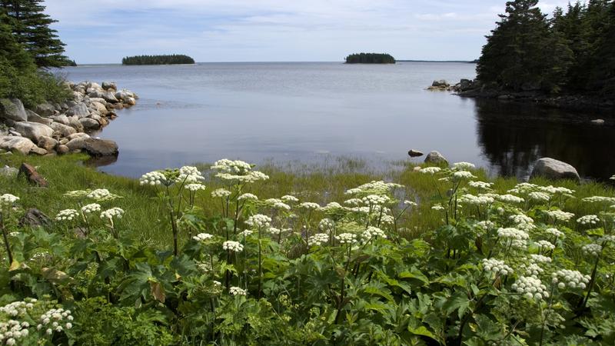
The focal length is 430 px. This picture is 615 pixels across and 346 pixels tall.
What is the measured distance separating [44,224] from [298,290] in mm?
6848

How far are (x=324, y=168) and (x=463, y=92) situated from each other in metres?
60.7

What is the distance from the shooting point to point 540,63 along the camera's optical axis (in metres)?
60.0

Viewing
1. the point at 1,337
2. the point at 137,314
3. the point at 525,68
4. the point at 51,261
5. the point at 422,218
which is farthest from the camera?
the point at 525,68

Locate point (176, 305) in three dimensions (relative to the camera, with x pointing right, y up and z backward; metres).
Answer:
(-1.51, -1.52, -4.89)

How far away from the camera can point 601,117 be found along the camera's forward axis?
1575 inches

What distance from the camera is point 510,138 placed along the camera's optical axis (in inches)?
1231

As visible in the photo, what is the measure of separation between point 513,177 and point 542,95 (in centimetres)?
4976

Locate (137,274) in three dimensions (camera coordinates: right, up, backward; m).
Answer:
(-1.66, -1.00, -4.18)

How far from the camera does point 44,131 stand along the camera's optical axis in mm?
25656

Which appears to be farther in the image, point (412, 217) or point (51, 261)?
point (412, 217)

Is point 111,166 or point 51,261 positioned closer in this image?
point 51,261

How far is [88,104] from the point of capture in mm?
41000

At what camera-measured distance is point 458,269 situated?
16.7 ft

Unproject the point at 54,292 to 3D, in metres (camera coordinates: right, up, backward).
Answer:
(-2.64, -1.25, -4.44)

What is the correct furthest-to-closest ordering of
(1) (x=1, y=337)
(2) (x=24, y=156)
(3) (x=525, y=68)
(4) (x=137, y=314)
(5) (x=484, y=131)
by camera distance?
(3) (x=525, y=68) → (5) (x=484, y=131) → (2) (x=24, y=156) → (4) (x=137, y=314) → (1) (x=1, y=337)

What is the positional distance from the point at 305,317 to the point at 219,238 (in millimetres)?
1248

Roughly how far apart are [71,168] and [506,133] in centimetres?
2996

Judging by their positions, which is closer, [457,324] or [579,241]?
[457,324]

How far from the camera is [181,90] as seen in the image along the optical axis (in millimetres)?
73500

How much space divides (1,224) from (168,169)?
5.69 feet

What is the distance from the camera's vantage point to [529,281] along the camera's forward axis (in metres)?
3.62

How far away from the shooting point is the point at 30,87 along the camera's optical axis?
30.1m
